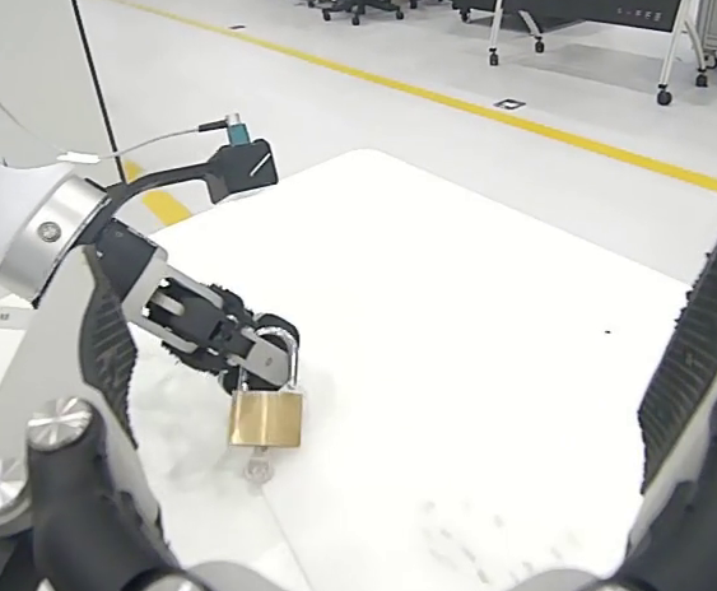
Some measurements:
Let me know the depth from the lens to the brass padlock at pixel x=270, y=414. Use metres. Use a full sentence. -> The distance between the camera and the brass padlock at pixel x=270, y=414 comes out to 0.40 meters.
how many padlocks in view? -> One
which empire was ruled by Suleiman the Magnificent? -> The Ottoman Empire
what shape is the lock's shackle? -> U-shaped
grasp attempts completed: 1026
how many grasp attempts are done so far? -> 1026 grasp attempts have been completed.
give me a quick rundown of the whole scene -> A robot arm reaches in from the left over a white table, with its gripper at the shackle of a brass padlock that has a key in it. Dark ridged gripper fingers frame the left and right edges of the view. Behind the table is a pale floor with a yellow line, plus some wheeled furniture.
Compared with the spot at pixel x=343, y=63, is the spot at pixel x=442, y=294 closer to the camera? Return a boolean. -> True
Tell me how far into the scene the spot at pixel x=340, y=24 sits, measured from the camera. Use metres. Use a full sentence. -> From the viewpoint of this photo, the spot at pixel x=340, y=24 is 4.25 meters away.
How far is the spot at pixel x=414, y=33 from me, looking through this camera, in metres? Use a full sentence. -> Seen from the camera, the spot at pixel x=414, y=33 lies at a depth of 3.88 meters.
